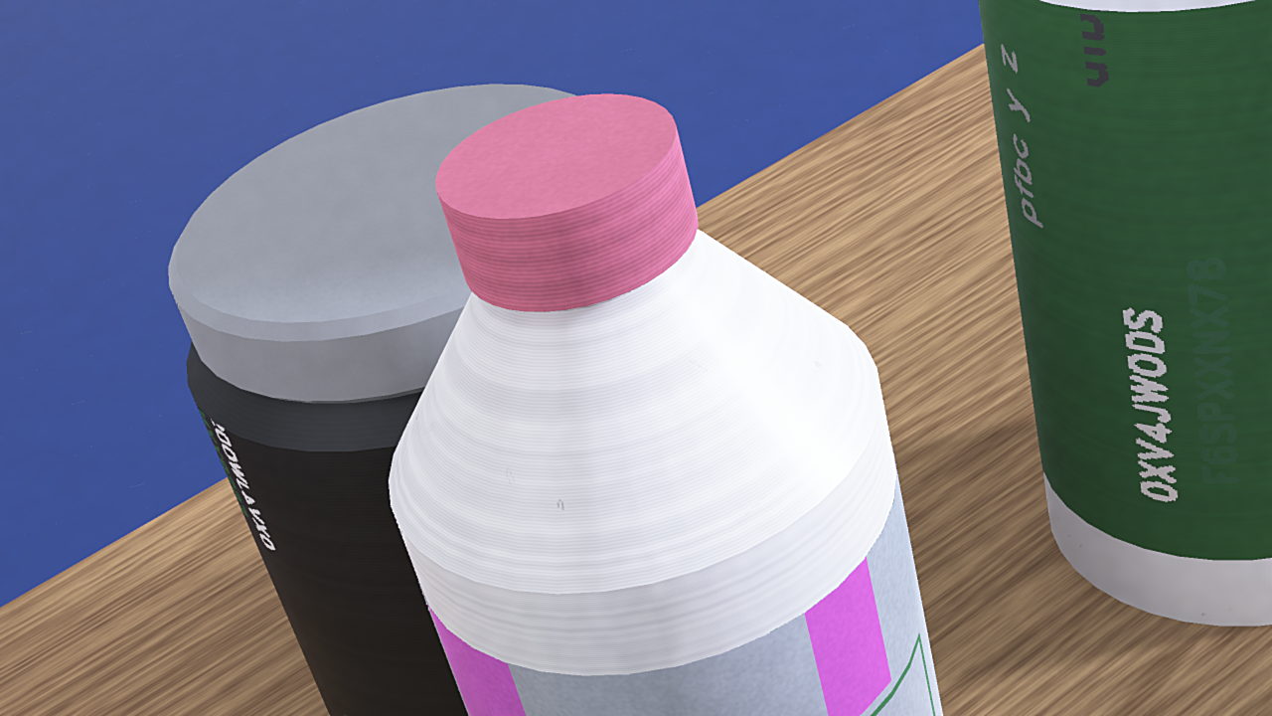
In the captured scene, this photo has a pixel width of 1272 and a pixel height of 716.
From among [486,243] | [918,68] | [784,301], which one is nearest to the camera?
[486,243]

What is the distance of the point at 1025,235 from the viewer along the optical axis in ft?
1.033

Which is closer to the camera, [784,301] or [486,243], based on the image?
[486,243]

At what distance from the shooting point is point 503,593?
23.2 centimetres

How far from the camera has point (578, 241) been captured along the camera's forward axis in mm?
222

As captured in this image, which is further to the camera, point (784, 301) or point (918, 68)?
point (918, 68)

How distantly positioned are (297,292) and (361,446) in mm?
25

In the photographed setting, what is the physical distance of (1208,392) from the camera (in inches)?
11.94

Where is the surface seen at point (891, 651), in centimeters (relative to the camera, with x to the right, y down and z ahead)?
(3.4, 3.9, 25.3)

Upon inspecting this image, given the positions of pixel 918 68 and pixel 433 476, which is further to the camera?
pixel 918 68

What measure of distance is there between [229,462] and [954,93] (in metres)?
0.268

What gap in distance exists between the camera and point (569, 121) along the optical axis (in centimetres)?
23.8

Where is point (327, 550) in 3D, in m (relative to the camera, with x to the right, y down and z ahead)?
(-0.049, 0.031, 0.305)

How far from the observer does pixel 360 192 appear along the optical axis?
315mm

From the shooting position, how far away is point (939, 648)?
0.342m

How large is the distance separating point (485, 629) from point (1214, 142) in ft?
0.419

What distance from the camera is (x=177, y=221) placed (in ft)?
9.449

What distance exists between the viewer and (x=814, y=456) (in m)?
0.234

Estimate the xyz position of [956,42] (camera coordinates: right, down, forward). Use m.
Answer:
(0.466, -0.459, 2.790)

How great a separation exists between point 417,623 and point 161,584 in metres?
0.123

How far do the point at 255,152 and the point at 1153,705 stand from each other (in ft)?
9.233

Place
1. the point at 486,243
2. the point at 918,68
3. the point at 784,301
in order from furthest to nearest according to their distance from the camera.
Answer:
the point at 918,68
the point at 784,301
the point at 486,243
